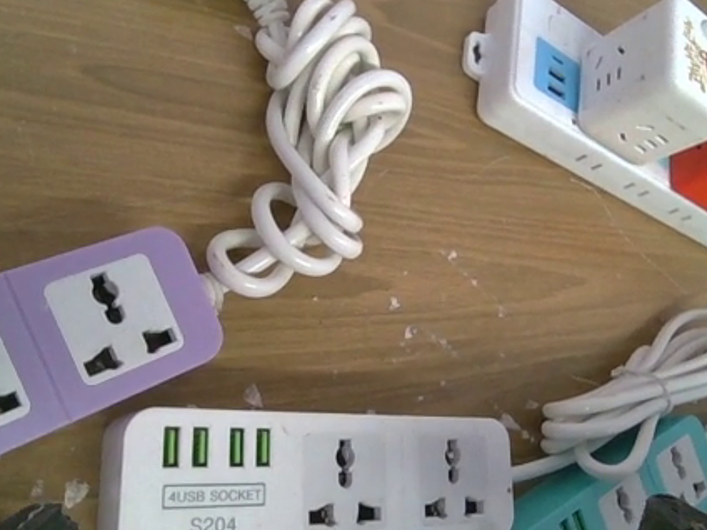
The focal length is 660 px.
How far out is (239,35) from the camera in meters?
0.292

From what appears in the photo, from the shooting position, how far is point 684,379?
0.339m

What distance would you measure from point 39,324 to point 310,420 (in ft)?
0.308

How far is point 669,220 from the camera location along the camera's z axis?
41.9cm

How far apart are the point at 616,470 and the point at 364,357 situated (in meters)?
0.125

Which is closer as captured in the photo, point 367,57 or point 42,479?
point 42,479

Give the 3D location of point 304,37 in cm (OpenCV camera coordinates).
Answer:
(-1.9, -8.9, 26.1)

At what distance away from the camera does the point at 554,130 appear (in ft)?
1.156

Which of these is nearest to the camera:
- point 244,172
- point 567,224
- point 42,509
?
point 42,509

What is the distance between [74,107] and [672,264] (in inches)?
14.25

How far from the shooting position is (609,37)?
13.89 inches

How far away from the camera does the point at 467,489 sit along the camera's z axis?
25.4 cm

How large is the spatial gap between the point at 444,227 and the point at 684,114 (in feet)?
0.421

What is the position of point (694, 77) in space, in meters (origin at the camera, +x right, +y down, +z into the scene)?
(0.161, -0.088, 0.314)

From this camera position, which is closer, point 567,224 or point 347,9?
point 347,9

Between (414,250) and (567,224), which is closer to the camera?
(414,250)

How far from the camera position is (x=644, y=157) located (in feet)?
1.190

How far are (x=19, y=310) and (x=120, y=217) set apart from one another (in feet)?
0.209

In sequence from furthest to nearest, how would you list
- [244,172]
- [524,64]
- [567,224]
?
[567,224], [524,64], [244,172]

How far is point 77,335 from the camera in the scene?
0.194m

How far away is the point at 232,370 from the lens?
249 millimetres

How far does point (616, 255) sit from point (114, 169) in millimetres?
289

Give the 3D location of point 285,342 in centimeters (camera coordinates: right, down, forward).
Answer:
(-2.7, 3.2, 26.4)
